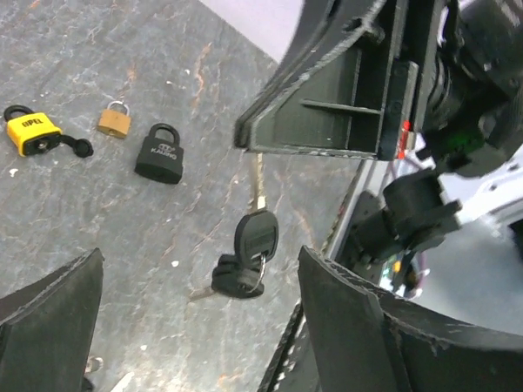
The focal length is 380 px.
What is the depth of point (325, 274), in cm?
11.6
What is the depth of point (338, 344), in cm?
10.4
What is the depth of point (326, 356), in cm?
11.4
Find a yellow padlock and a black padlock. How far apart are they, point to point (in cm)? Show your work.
Yellow padlock: pixel (114, 124), depth ≈ 47.5 cm
Black padlock: pixel (163, 152), depth ≈ 46.3 cm
Offset across the image ≈ 7.3 cm
Depth offset = 47.5 − 46.3 = 1.2 cm
Total distance = √(offset across the image² + depth offset²) = √(7.3² + 1.2²) = 7.4 cm
